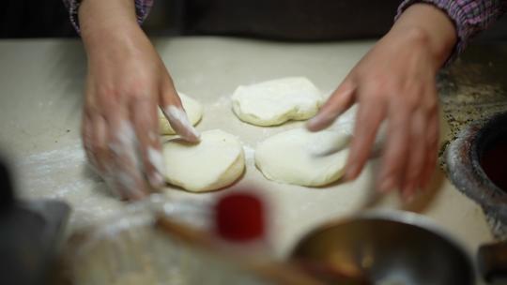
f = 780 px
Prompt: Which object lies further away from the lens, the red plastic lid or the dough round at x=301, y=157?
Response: The dough round.

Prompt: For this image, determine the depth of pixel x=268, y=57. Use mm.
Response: Roughly 1011 mm.

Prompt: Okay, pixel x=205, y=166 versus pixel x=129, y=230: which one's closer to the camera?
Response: Pixel x=129, y=230.

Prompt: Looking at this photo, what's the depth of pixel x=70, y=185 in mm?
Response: Roughly 797 mm.

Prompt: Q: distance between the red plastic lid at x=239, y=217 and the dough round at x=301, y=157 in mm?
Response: Roughly 245 mm.

